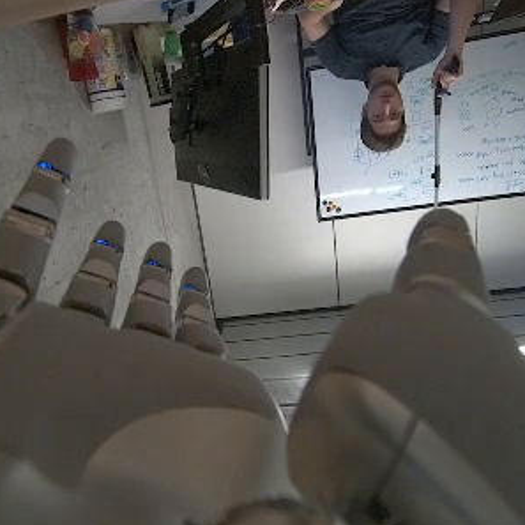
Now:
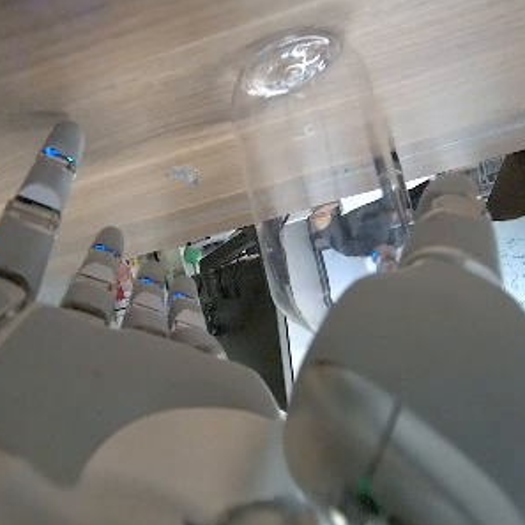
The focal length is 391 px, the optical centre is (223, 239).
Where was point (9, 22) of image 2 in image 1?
out of view
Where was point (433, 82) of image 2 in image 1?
out of view
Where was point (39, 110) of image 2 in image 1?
out of view
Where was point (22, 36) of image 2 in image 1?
out of view
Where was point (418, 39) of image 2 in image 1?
out of view
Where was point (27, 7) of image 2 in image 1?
out of view
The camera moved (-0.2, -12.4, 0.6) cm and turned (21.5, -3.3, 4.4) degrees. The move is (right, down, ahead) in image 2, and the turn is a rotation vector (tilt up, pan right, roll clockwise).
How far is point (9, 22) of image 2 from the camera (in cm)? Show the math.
Match in image 1: out of view, so can't triangulate
Depth ≈ 11.3 cm
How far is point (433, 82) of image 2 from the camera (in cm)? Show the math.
Match in image 1: out of view, so can't triangulate
Depth ≈ 24.9 cm
